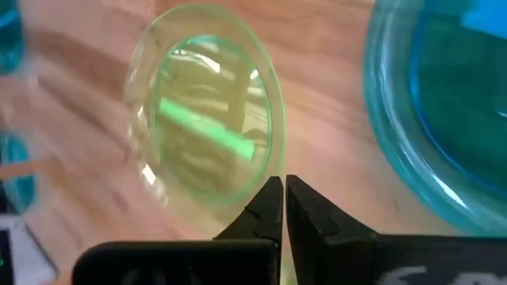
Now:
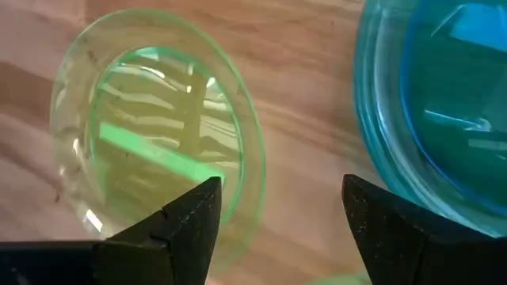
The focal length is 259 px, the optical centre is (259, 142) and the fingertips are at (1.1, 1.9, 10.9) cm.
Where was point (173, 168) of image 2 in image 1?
[216, 143]
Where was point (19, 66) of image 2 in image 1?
[105, 51]
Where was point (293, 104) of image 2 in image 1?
[315, 86]
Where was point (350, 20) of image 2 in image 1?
[365, 11]
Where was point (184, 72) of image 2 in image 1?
[227, 59]
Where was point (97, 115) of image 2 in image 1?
[159, 92]
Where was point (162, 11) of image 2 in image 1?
[214, 5]
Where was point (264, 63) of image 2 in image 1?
[293, 50]
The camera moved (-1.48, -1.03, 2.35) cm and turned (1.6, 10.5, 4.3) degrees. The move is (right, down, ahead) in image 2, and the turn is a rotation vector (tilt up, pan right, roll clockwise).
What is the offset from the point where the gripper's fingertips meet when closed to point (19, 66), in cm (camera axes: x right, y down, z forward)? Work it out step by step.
Match in image 1: (105, 51)
Lens distortion: small
Without the rotation = (105, 51) rotated by (-1.6, -10.5, -4.3) degrees = (27, 62)
Disparity in x = 27 - 19 = 8 px, too small to triangulate
Estimated depth: about 20.7 cm
Right of the camera: about -19.5 cm
Down from the camera: about -6.1 cm
Offset = (right, down, depth) - fingertips = (-19.5, -6.1, 20.7) - (1.1, 1.9, 10.9) = (-20.6, -8.0, 9.8) cm
Would the fingertips close on that exact spot? no
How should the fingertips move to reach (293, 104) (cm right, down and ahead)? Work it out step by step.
Match in image 1: (315, 86)
Lens distortion: small
Without the rotation = (315, 86) rotated by (-1.6, -10.5, -4.3) degrees = (263, 92)
Disparity in x = 263 - 293 = -30 px
Pixels from centre = 263 - 259 = 4 px
Depth = (focal length * move right - pixels from centre * move ahead) / disparity = (259 * (-1.48) - 4 * 2.35) / (-30) = (-383.32 - 9.4) / (-30) = -392.72 / (-30) = 13.1 cm
Right of the camera = (x - centre x) * depth / focal length = (293 - 259) * 13.1 / 259 = 1.7 cm
Down from the camera = (y - centre y) * depth / focal length = (104 - 142) * 13.1 / 259 = -1.9 cm
Offset = (right, down, depth) - fingertips = (1.7, -1.9, 13.1) - (1.1, 1.9, 10.9) = (0.6, -3.8, 2.2) cm
Would the fingertips close on that exact spot? no
